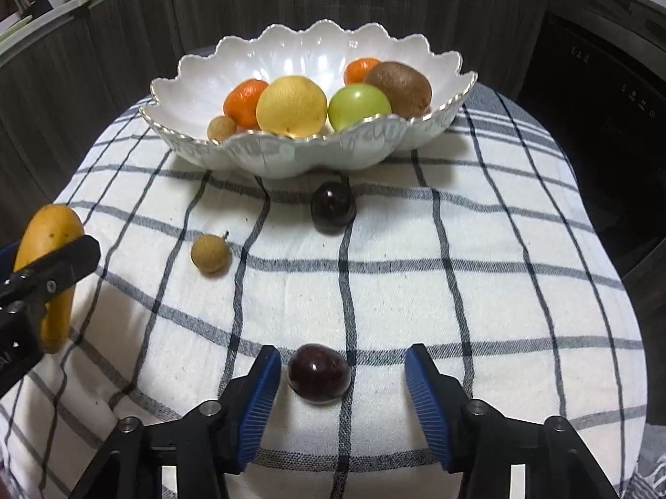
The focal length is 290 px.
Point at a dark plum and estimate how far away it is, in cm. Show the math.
Position in the image: (319, 373)
Edges: (289, 362), (348, 387)
Size in the image = √((348 − 289)² + (387 − 362)²) = 64 px
Physical size ≈ 2.7 cm
Depth = focal length × physical size ÷ size in the image = 290 × 2.7 ÷ 64 = 12.2 cm
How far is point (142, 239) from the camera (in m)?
0.175
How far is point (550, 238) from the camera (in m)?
0.183
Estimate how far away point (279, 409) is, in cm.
12.4
